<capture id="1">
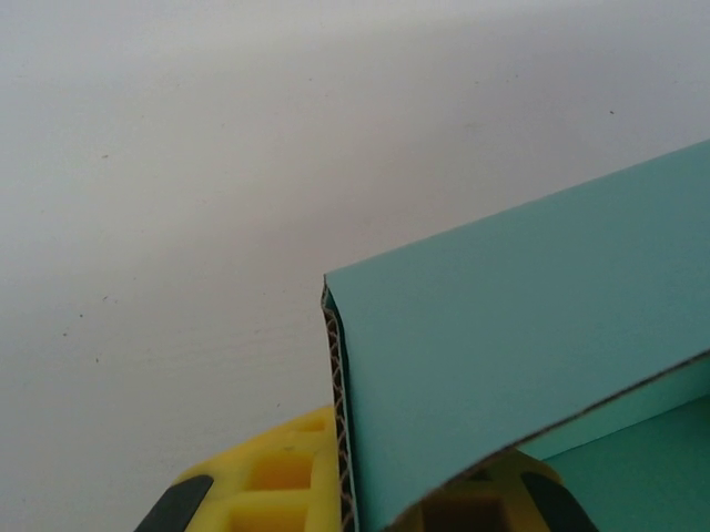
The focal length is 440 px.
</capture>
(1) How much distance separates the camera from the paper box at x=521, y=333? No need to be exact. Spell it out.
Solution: seven centimetres
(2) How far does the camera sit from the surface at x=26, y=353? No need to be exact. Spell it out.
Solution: sixteen centimetres
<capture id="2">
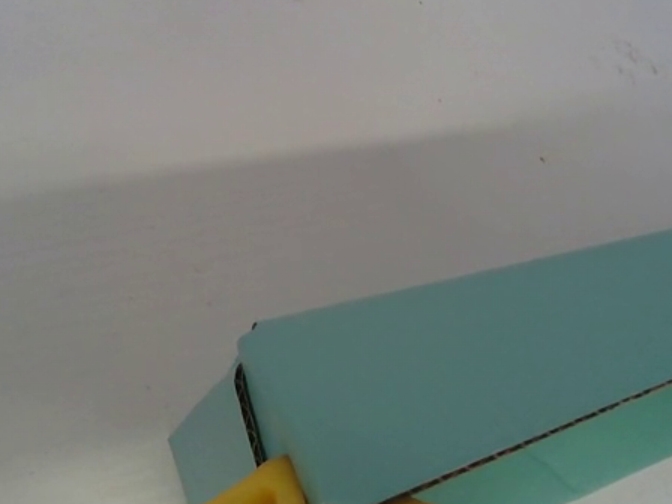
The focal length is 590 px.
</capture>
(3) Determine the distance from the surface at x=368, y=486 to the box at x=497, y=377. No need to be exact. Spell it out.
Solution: three centimetres
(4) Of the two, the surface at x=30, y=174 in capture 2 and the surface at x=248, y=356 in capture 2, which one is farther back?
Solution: the surface at x=30, y=174 in capture 2
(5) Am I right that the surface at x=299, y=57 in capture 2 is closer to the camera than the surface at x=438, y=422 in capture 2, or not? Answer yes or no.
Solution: no
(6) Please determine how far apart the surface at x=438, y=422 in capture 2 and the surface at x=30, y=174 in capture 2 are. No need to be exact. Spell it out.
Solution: sixteen centimetres
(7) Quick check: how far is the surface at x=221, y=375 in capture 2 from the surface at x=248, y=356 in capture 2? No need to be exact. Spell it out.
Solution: eleven centimetres
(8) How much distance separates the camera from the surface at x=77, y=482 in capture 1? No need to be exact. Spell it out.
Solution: fourteen centimetres
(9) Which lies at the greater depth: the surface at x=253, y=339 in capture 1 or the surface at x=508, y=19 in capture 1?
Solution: the surface at x=508, y=19 in capture 1
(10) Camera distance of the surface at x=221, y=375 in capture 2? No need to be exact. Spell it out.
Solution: nineteen centimetres
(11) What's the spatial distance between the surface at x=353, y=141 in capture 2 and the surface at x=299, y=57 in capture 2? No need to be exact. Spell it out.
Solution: four centimetres
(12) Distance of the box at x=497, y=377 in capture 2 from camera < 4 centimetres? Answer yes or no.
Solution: no
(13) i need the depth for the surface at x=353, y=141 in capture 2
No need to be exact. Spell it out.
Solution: twenty-three centimetres
